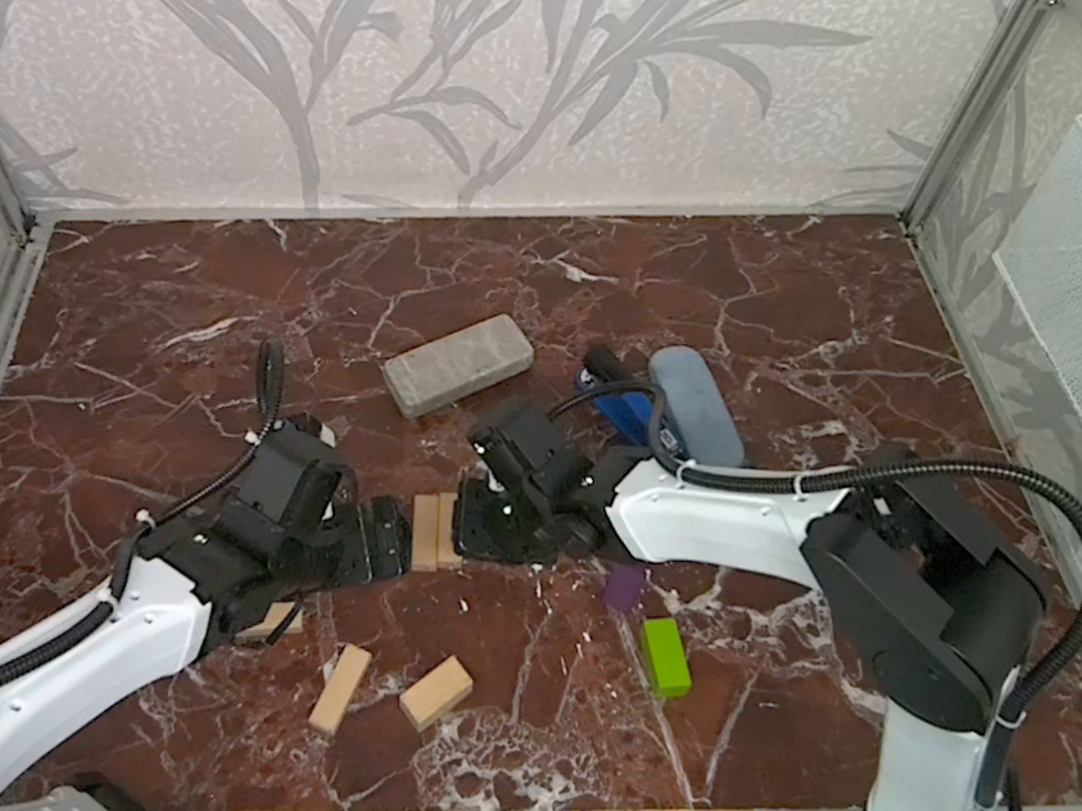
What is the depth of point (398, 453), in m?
1.023
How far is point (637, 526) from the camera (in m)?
0.661
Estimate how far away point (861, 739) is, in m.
0.834
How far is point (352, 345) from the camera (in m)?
1.107
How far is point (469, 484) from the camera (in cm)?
84.9
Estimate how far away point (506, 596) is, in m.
0.913
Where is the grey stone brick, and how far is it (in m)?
(424, 379), 1.039 m
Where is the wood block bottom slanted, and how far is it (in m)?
(352, 662), 0.863 m
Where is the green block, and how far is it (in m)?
(664, 640), 0.869 m
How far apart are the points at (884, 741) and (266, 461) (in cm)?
44.1
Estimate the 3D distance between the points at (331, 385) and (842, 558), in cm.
67.1
